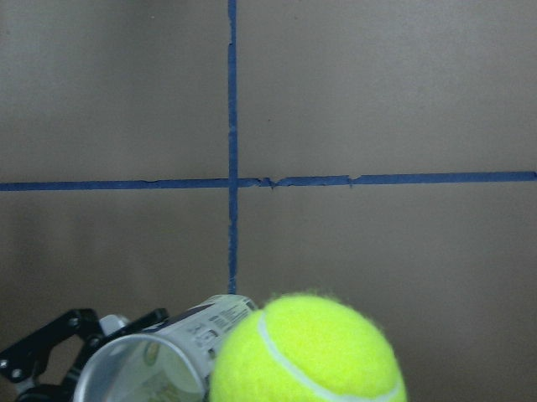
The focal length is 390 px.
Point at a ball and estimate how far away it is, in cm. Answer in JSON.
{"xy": [306, 347], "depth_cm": 13.6}
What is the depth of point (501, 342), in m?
0.372
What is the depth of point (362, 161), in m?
0.409
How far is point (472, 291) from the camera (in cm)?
38.0
